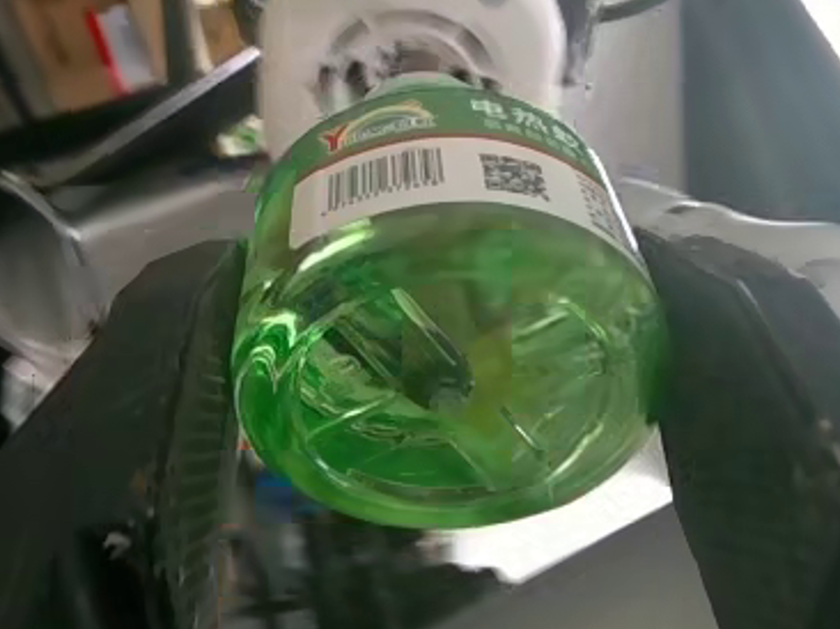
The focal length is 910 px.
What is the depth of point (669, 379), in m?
0.09
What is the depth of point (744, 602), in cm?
7.3
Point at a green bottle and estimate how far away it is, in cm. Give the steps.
Position in the image: (448, 352)
Edge pixels: (247, 274), (665, 339)
Apparent size = sqrt((665 - 247)**2 + (339 - 274)**2) = 423 px
Physical size ~ 4.0 cm
Depth = focal length * physical size / apparent size = 910 * 4.0 / 423 = 8.6 cm
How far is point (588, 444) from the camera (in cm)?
9.0
